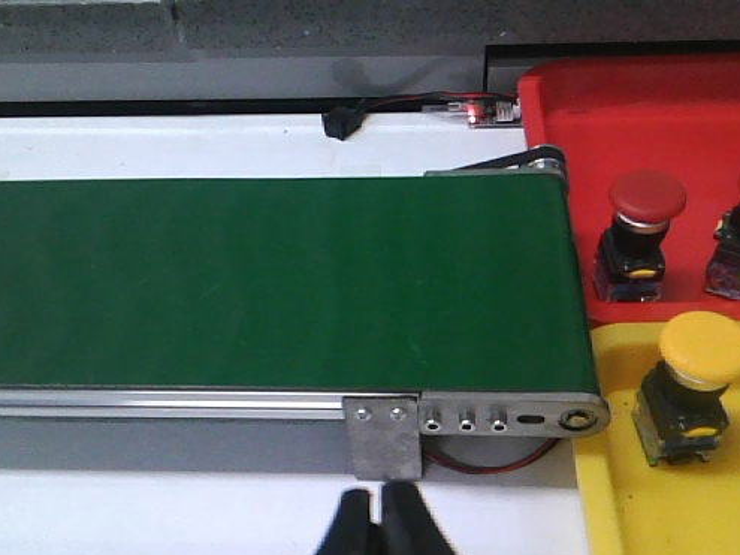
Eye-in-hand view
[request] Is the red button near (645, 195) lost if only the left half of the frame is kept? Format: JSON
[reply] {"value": "yes"}
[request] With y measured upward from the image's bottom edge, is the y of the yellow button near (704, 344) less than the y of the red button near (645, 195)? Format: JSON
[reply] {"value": "yes"}
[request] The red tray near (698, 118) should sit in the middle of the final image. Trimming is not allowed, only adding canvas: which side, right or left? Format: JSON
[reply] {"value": "right"}
